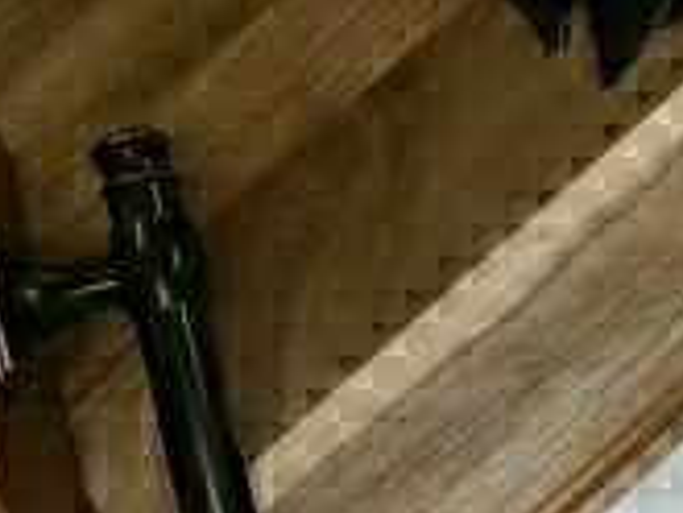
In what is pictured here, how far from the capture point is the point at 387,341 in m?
0.440

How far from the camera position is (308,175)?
45.2 centimetres

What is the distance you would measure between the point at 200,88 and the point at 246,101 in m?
0.017

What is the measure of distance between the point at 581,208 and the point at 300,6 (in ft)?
0.410

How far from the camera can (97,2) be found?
18.48 inches

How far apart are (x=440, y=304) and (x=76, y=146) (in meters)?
0.142

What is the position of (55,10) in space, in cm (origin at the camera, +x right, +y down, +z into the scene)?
(-10.5, -9.0, 47.0)

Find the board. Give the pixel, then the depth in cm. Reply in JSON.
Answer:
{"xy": [606, 208], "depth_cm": 44.7}

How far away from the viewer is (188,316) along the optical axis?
0.370 metres

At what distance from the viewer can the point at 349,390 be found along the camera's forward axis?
43.7 centimetres

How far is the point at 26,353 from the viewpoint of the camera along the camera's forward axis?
37.0 centimetres

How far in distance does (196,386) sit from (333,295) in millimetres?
90

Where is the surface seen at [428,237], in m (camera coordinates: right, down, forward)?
(0.030, -0.007, 0.446)

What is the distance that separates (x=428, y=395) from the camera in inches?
17.19

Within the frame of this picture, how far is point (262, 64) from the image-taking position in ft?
1.513
